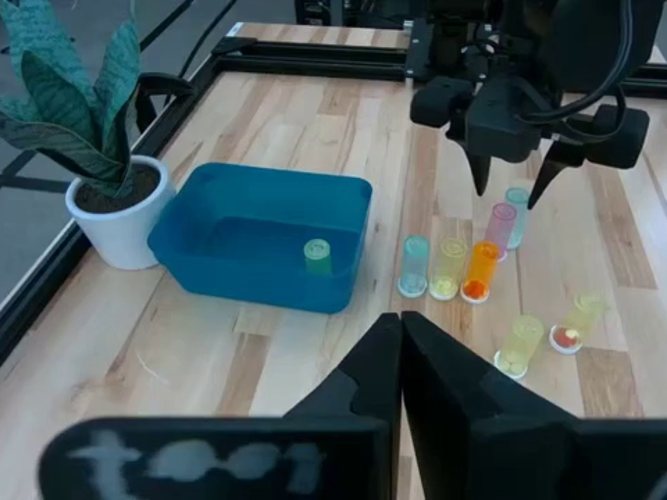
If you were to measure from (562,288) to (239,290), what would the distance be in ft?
0.997

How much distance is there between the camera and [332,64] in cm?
71.1

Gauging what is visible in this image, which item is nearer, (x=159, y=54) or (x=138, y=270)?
(x=138, y=270)

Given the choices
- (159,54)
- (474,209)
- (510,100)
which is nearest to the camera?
(510,100)

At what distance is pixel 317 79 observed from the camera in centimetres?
71.2

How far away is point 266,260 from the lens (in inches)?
18.18

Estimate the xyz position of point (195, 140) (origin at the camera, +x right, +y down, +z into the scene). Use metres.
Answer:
(-0.184, -0.146, 0.614)

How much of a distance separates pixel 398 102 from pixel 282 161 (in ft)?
0.682

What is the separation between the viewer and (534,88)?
31.0 centimetres

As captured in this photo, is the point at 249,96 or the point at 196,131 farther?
the point at 249,96

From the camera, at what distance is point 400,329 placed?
0.093m

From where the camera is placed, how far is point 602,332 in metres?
0.383

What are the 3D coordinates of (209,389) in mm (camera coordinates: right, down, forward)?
(-101, 114, 372)

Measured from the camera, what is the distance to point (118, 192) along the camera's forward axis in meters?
0.431

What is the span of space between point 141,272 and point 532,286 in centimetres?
38.6

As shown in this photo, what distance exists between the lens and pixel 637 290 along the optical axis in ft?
1.345

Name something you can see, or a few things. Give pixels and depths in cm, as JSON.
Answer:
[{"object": "basket", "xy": [270, 236], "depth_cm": 48.2}]

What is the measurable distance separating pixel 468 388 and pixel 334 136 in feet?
1.857
